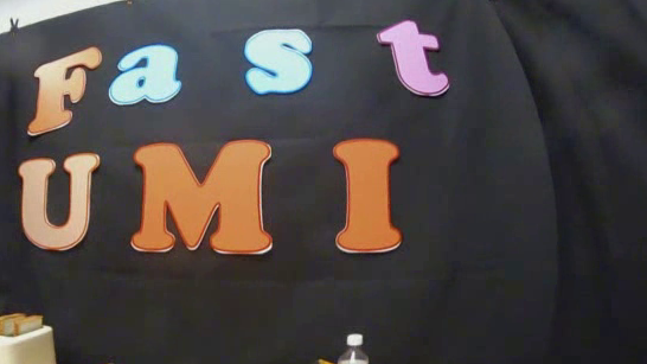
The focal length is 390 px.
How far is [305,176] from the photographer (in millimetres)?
904

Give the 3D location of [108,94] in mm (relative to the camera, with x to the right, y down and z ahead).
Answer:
(-595, -304, 963)

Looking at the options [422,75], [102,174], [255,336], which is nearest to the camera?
[255,336]

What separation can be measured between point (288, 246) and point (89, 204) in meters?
0.532

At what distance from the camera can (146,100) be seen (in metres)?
0.955

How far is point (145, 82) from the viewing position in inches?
38.22

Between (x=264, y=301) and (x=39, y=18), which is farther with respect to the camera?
(x=39, y=18)

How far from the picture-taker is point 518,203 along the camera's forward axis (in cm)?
90.4

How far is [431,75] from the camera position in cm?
99.6

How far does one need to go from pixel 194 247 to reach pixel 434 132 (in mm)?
666

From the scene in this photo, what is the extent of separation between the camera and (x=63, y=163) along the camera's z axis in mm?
897

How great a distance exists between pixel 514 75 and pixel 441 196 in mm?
496

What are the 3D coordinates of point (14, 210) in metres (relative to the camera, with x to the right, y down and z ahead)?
(-0.872, 0.082, 0.853)

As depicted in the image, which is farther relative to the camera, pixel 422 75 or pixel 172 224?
pixel 422 75

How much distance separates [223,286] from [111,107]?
64.4 centimetres

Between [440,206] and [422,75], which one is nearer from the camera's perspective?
[440,206]

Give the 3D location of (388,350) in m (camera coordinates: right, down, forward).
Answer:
(0.171, 0.428, 0.808)

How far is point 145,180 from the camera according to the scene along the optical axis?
0.885 m

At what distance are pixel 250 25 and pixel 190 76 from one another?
256mm

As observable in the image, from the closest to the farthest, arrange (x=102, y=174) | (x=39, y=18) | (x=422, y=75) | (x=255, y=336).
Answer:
(x=255, y=336)
(x=102, y=174)
(x=422, y=75)
(x=39, y=18)

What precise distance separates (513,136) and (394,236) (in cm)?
45.8

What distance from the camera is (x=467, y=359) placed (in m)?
0.804

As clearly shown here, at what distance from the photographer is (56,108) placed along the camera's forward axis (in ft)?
3.106
